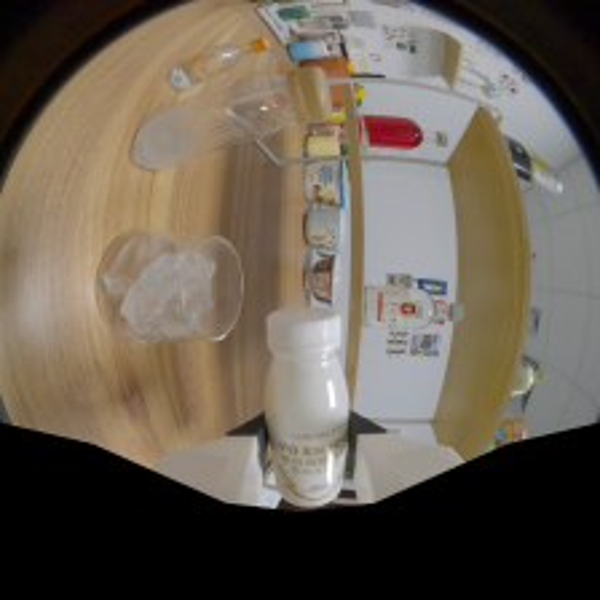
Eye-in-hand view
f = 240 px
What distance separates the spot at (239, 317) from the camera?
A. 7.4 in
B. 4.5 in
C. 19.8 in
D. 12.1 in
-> D
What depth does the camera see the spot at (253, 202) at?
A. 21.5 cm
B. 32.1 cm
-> B
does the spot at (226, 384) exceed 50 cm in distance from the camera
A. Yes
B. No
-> B
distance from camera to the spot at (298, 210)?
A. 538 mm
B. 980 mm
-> A
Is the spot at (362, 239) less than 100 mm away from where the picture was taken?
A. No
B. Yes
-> A
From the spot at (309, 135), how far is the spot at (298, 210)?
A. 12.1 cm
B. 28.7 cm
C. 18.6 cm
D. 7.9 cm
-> B
